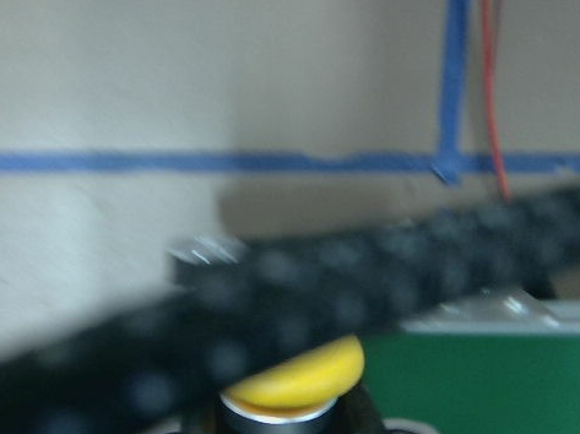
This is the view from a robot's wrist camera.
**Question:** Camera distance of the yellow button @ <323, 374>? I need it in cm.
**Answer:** approximately 12.9 cm

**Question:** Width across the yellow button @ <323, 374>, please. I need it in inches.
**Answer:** approximately 0.4 in

